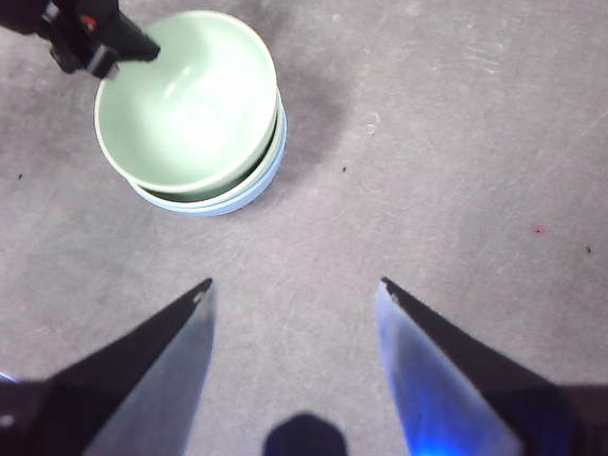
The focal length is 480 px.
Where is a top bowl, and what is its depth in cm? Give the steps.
Position in the image: (185, 119)
Endpoints: (186, 12), (186, 193)
Size in the image = 193 − 12 = 181 px
Real size ≈ 13.2 cm
Depth = focal length × real size / size in the image = 480 × 13.2 / 181 = 35.0 cm
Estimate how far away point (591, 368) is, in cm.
33.6
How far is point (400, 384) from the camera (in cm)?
11.1
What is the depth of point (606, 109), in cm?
40.7
